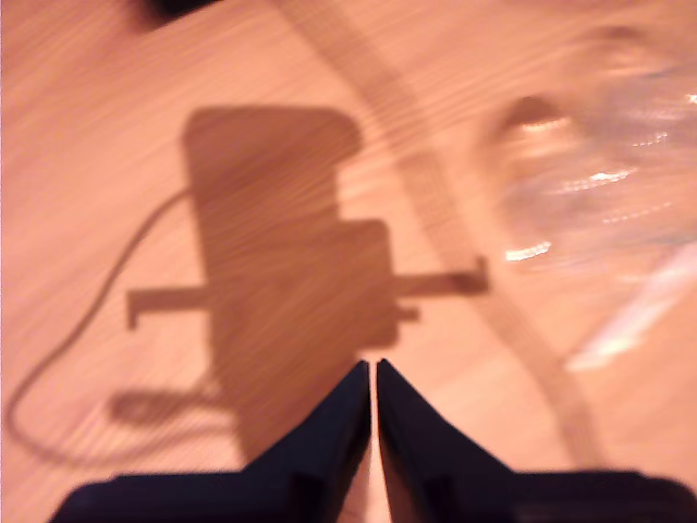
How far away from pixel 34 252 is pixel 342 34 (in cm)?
20.8

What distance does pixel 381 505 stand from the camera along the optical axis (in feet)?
0.837

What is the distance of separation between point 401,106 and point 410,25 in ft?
0.166

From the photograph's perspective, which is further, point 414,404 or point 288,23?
point 288,23

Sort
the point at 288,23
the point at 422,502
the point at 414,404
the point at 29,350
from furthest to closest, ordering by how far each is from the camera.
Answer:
the point at 288,23, the point at 29,350, the point at 414,404, the point at 422,502

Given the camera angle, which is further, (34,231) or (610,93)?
(610,93)

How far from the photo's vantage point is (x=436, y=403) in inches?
10.35

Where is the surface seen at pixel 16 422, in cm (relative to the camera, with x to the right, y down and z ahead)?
(-17.3, 7.6, 24.9)

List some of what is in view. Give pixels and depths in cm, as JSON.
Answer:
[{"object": "blurred cup", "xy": [610, 174], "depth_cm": 28.7}]

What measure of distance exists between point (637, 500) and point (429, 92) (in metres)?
0.268

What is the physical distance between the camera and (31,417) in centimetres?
24.9

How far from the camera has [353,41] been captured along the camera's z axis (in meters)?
0.289

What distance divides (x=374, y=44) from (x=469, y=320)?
170 mm

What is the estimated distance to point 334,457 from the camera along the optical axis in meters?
0.083

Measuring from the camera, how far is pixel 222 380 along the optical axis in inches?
10.16

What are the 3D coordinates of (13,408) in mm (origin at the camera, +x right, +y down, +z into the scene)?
(-175, 69, 249)

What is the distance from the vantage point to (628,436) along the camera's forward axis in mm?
267

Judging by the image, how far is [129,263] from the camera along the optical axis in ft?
0.865
